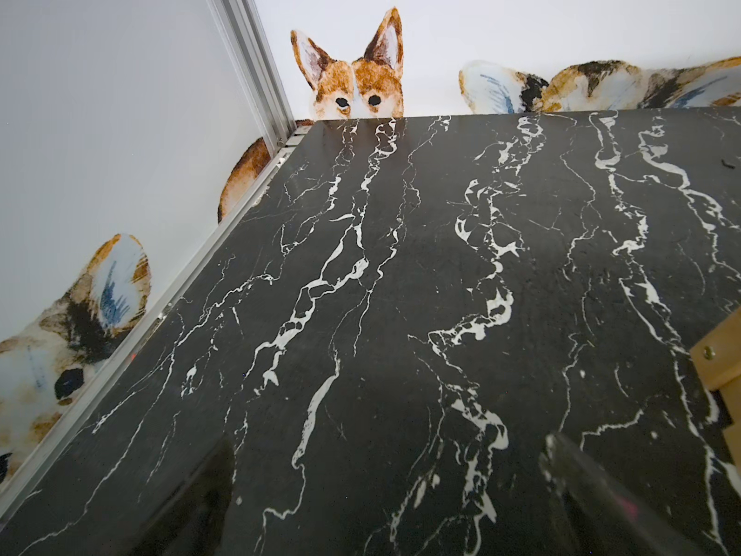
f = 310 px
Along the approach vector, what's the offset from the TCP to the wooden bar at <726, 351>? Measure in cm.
5.0 centimetres.
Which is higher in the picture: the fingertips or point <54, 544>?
In the picture, the fingertips appear higher than point <54, 544>.
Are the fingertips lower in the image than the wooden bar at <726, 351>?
Yes.
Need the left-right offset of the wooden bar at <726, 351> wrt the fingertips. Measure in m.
Close to 0.156 metres to the right.
